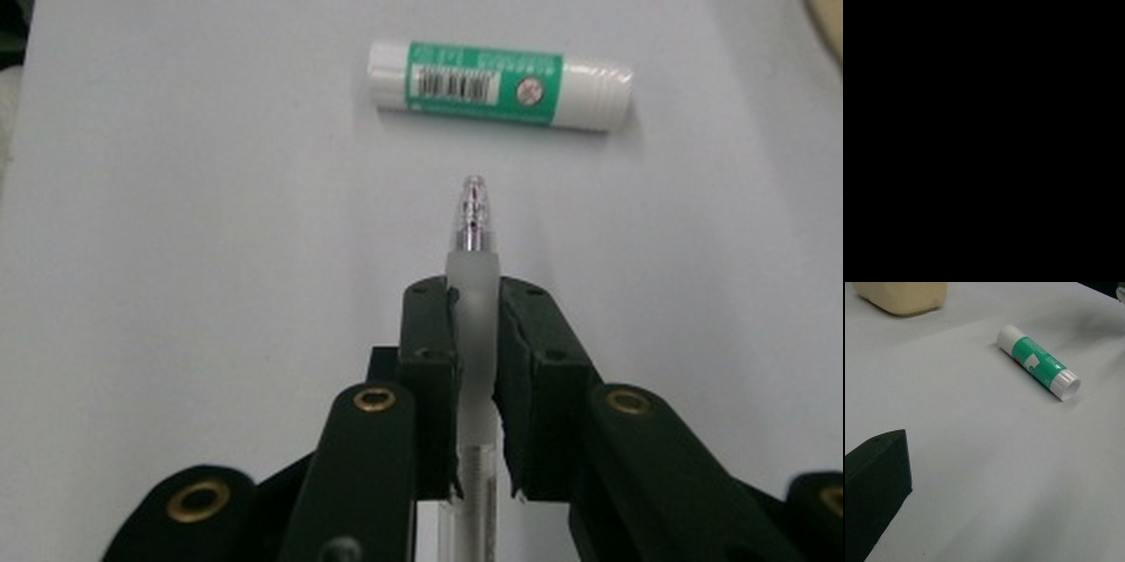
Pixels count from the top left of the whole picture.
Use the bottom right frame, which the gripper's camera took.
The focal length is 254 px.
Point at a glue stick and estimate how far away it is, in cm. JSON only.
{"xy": [1040, 361], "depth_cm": 23.1}
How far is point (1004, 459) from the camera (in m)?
0.17
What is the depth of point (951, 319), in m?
0.29
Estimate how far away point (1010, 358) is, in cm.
26.5
